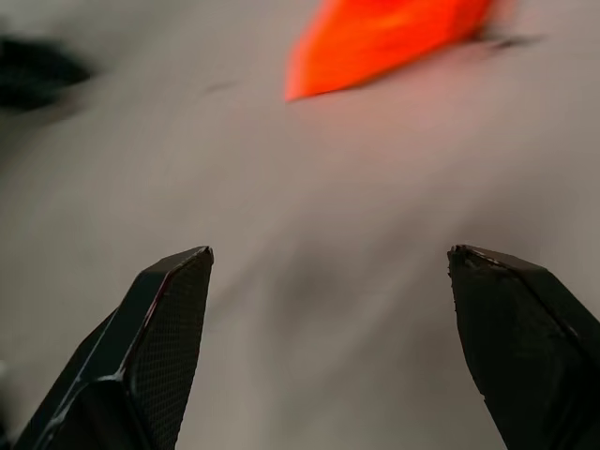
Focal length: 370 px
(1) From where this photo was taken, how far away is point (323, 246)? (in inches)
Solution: Maybe 5.3 inches.
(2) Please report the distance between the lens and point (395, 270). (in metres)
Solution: Approximately 0.119 metres.
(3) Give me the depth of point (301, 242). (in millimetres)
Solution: Maybe 139 millimetres.
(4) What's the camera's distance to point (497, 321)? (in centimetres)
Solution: That's 7.5 centimetres.
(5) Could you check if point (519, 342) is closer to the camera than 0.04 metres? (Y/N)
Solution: N
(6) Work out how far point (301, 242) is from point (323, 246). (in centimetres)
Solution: My estimate is 0.9 centimetres.
